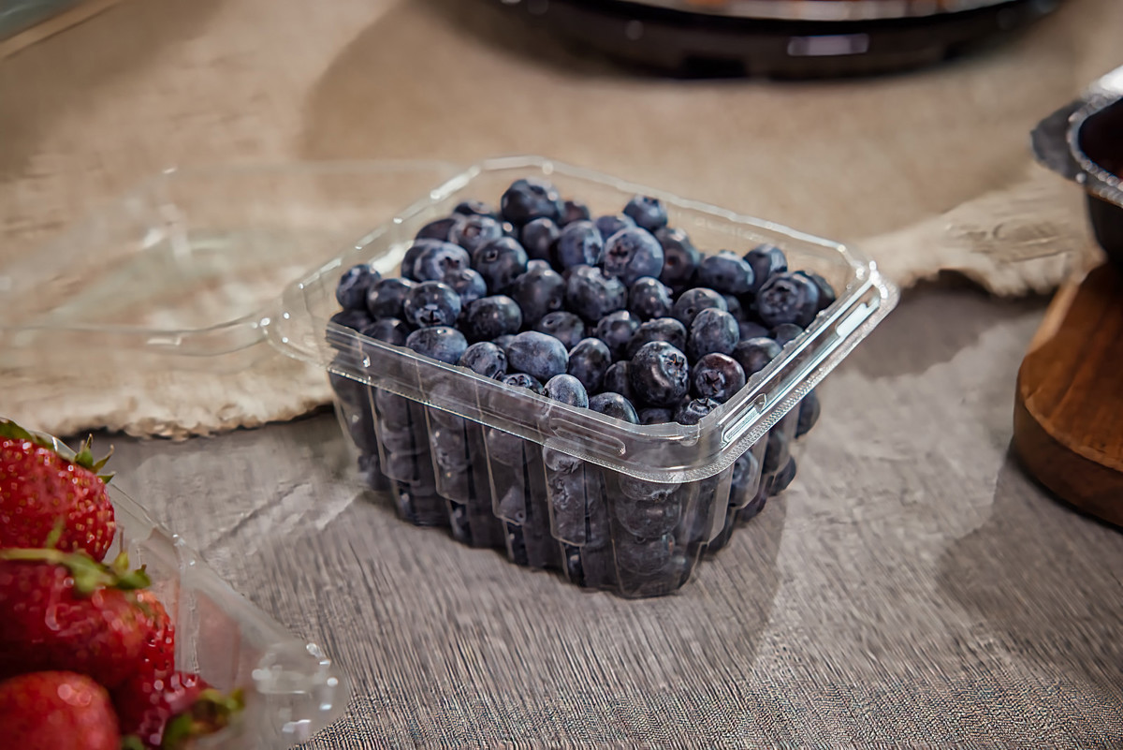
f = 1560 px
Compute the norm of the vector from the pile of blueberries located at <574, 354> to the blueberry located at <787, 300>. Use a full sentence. The distance of the pile of blueberries located at <574, 354> from the blueberry located at <787, 300> is about 2.3 inches.
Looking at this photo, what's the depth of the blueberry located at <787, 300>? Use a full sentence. The z-distance from the camera to the blueberry located at <787, 300> is 15.8 inches.
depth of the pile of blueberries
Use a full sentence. The pile of blueberries appears at a camera distance of 15.3 inches.
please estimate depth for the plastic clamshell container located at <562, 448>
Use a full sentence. The distance from the camera to the plastic clamshell container located at <562, 448> is 14.6 inches.
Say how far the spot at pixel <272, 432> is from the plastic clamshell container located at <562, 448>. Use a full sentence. The segment joining the spot at pixel <272, 432> and the plastic clamshell container located at <562, 448> has a length of 5.0 inches.
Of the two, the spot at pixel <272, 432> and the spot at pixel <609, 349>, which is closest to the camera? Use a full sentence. Comparing how far the spot at pixel <272, 432> and the spot at pixel <609, 349> are from the camera, the nearer is the spot at pixel <609, 349>.
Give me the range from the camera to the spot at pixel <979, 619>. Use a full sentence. The spot at pixel <979, 619> sits 15.6 inches from the camera.
